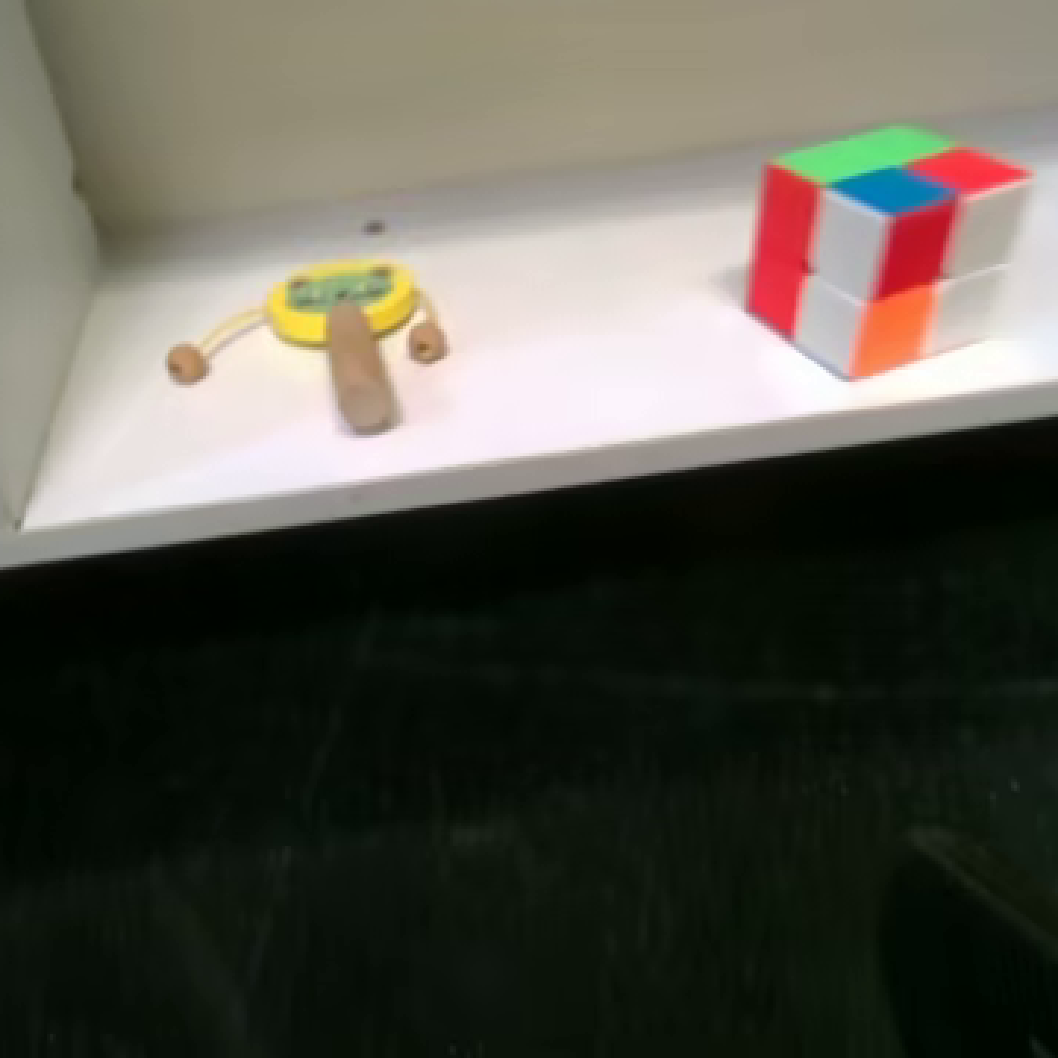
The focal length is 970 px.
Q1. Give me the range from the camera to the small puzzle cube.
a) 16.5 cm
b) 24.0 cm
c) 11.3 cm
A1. b

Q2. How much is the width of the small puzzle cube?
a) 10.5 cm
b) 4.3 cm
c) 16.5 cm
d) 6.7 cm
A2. d

